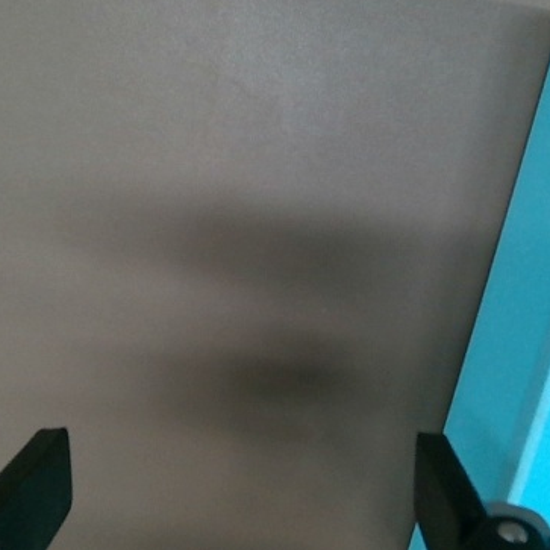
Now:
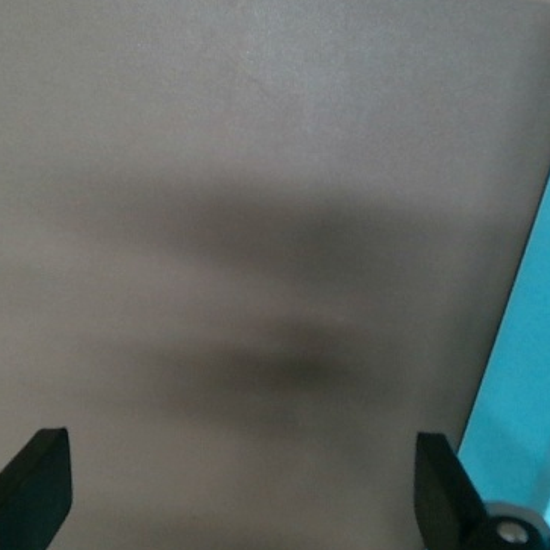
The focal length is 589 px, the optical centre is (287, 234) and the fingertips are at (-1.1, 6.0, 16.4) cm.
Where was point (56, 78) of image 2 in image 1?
[48, 84]
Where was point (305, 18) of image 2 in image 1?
[282, 23]
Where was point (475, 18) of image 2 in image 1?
[443, 20]
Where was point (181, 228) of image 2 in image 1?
[170, 230]
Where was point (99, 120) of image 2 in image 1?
[89, 124]
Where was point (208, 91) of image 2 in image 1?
[192, 94]
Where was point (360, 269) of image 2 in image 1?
[342, 269]
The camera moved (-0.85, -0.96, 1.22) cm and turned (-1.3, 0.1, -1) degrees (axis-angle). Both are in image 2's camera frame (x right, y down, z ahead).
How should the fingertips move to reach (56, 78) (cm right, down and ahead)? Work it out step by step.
In image 1: (48, 84)
Lens distortion: small
With the camera's turn undone = (48, 84) rotated by (1.3, -0.1, 1) degrees = (48, 65)
Disparity in y = 65 − 78 = -13 px
Pixels from centre = 65 − 234 = -169 px
Depth = (focal length × move down − pixels from centre × move ahead) / disparity = (589 × (-0.96) − (-169) × 1.22) / (-13) = (-565.44 − (-206.18)) / (-13) = -359.26 / (-13) = 27.6 cm
Right of the camera = (x − centre x) × depth / focal length = (56 − 287) × 27.6 / 589 = -10.8 cm
Down from the camera = (y − centre y) × depth / focal length = (78 − 234) × 27.6 / 589 = -7.3 cm
Offset = (right, down, depth) − fingertips = (-10.8, -7.3, 27.6) − (-1.1, 6.0, 16.4) = (-9.7, -13.3, 11.2) cm
Between the fingers? no
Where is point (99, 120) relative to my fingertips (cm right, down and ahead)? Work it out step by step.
In image 1: (89, 124)
Lens distortion: small, but the shift is too small to rely on once the turn is undone
Depth ≈ 27.0 cm
Right of the camera = (x − centre x) × depth / focal length = (99 − 287) × 27.0 / 589 = -8.6 cm
Down from the camera = (y − centre y) × depth / focal length = (120 − 234) × 27.0 / 589 = -5.2 cm
Offset = (right, down, depth) − fingertips = (-8.6, -5.2, 27.0) − (-1.1, 6.0, 16.4) = (-7.5, -11.2, 10.6) cm
Between the fingers? no
